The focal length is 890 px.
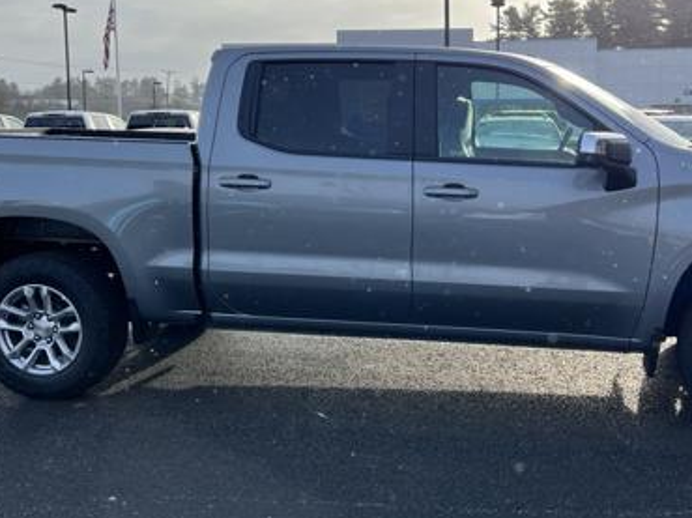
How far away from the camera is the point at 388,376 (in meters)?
5.89

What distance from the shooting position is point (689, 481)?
4.04m

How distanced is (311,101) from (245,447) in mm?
1943

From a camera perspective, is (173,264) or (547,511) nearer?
(547,511)

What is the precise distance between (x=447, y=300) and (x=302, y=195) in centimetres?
99

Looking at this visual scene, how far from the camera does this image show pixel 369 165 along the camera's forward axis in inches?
192

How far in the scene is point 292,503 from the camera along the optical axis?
156 inches

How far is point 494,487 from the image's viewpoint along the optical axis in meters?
4.06

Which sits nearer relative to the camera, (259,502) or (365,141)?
(259,502)

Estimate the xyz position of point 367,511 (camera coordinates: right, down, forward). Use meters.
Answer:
(0.10, 1.09, 3.85)

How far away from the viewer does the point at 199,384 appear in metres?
5.85

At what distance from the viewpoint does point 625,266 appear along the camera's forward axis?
180 inches

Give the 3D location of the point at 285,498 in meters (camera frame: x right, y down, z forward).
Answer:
(-0.27, 1.07, 4.02)

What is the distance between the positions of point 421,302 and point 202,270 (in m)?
1.27

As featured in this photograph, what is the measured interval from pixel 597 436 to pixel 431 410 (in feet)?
3.26

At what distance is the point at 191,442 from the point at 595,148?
2.59 metres

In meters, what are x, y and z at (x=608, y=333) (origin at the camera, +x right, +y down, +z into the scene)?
(1.42, 0.41, 4.70)

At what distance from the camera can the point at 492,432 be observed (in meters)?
4.77

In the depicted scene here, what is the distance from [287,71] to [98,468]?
237 cm

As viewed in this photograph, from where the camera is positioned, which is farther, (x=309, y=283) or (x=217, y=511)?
(x=309, y=283)

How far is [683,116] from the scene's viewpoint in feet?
57.3
